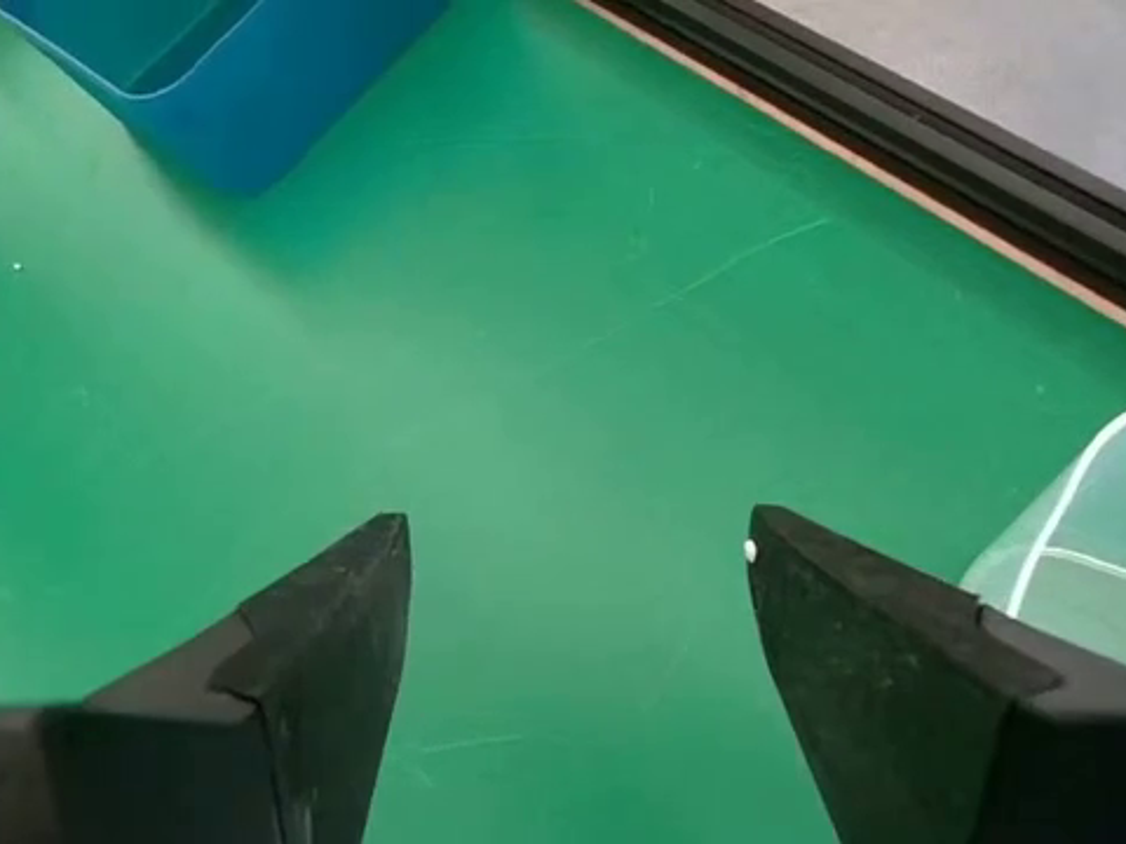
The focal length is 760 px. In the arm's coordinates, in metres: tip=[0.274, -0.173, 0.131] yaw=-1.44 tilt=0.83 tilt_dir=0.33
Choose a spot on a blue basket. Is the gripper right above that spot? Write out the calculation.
Blue basket: at (231, 78)
Spot straight below the gripper: (624, 664)
Gap right in the image: about -0.124 m
Gap up in the image: about 0.203 m
Image right, in the arm's axes = (cos(yaw), sin(yaw)) = (cos(-1.44), sin(-1.44)) = (0.130, -0.991)
Image up, in the arm's axes = (-sin(yaw), cos(yaw)) = (0.991, 0.130)
Move = gap right * image right + gap up * image up = -0.124 * (0.130, -0.991) + 0.203 * (0.991, 0.130) = (0.185, 0.149) m
Target = tip + move = (0.274, -0.173) + (0.185, 0.149) = (0.459, -0.024) m
Length of the move = sqrt(0.185^2 + 0.149^2) = 0.238 m
Lined up (within 0.02 m)? 0.238 >= 0.02, so no
